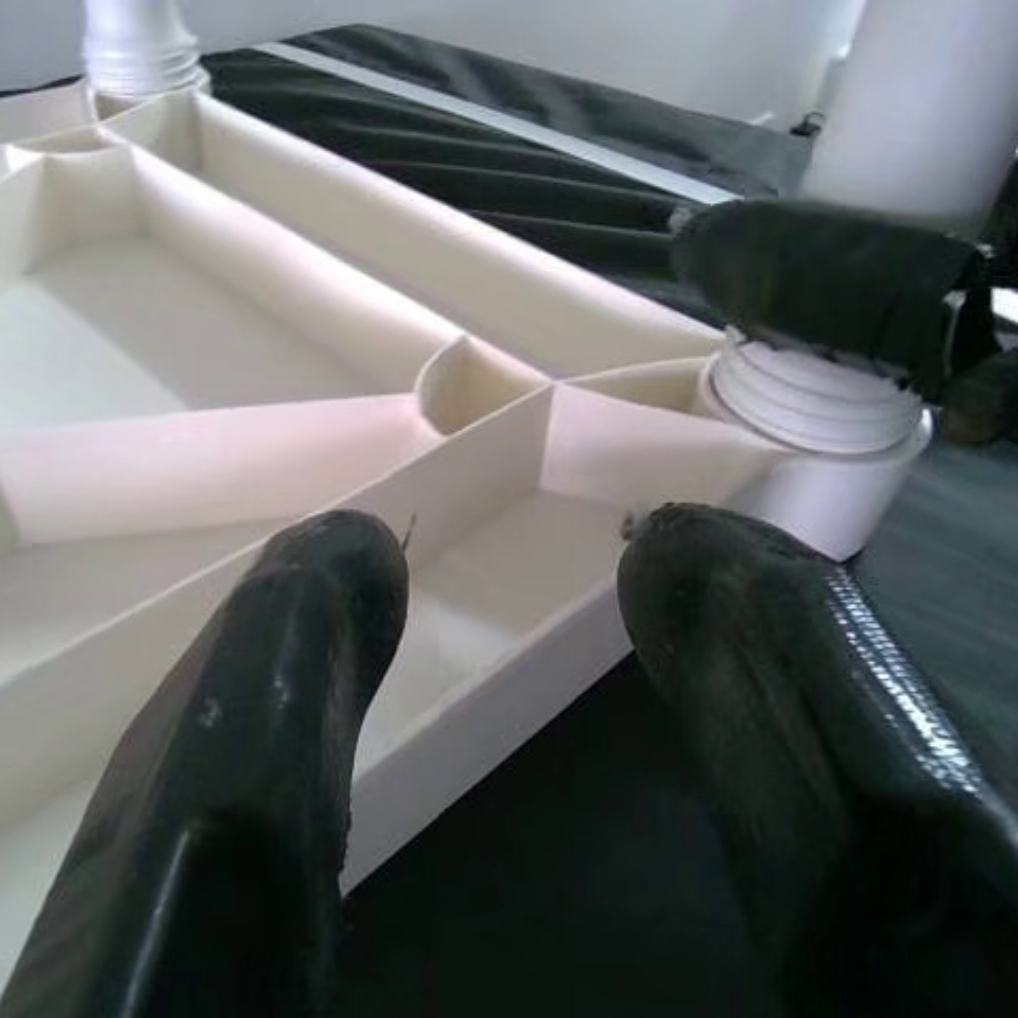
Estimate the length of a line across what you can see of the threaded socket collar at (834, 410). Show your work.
Real size ≈ 4.4 cm
Endpoints: (711, 371), (907, 433)
Size in pixels = √((907 - 711)² + (433 - 371)²) = 206 px
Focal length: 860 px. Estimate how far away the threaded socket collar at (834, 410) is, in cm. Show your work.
Depth = focal length × real size / size in pixels = 860 × 4.4 / 206 = 18.4 cm
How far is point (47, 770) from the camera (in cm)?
15.0
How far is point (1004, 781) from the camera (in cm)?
5.7
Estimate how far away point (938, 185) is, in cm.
15.2
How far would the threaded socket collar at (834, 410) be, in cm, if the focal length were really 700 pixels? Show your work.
Depth = focal length × real size / size in pixels = 700 × 4.4 / 206 = 15.0 cm
